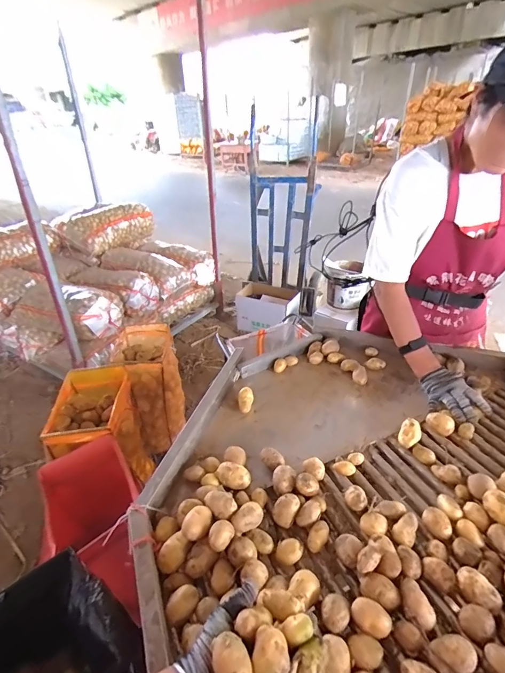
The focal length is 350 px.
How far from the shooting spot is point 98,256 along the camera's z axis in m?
2.65

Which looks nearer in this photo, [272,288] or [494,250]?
[494,250]

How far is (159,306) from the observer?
2.42m

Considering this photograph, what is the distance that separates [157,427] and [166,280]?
3.823ft

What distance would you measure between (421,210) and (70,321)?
1733 millimetres

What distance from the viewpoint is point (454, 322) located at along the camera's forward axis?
0.92m

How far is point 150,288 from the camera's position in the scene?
7.270 feet

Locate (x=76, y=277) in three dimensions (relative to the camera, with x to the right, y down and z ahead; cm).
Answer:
(-124.9, -41.7, 248.2)

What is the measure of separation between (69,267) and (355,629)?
264.2cm

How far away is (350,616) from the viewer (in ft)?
1.54

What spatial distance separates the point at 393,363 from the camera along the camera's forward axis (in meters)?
1.02

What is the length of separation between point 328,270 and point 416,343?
1.43 meters

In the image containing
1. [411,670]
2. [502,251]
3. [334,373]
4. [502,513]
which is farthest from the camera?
[334,373]

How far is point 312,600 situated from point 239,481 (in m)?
0.22

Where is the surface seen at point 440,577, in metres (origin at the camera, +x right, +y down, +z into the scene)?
(0.272, 0.350, 0.508)

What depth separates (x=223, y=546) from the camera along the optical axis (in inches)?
20.98

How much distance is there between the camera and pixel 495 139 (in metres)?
0.68

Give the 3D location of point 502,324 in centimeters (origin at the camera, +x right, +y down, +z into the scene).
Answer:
(173.7, -8.4, 244.1)

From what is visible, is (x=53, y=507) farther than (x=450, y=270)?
Yes

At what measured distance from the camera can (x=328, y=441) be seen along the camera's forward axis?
0.78 meters

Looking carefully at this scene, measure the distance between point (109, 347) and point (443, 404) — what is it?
174.9 cm

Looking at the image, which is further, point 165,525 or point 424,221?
point 424,221

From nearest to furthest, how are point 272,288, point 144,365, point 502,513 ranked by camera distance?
point 502,513, point 144,365, point 272,288
